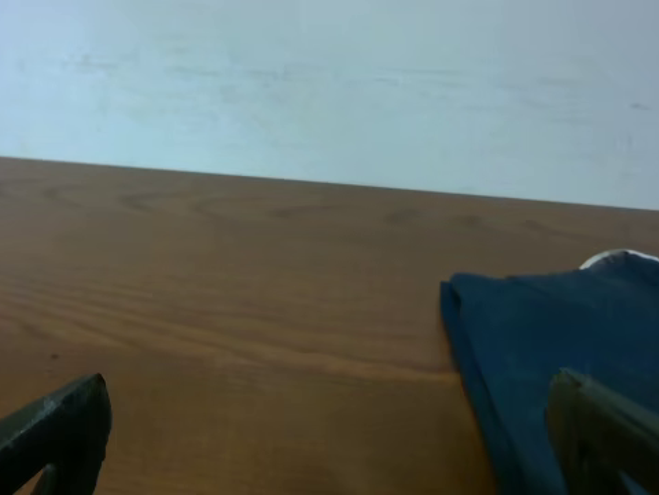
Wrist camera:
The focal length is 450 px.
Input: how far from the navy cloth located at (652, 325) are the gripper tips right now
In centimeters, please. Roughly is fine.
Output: 31
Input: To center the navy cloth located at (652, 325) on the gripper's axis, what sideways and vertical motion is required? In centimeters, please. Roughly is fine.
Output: right by 23 and down by 11
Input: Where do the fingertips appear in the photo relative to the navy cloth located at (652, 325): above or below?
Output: below
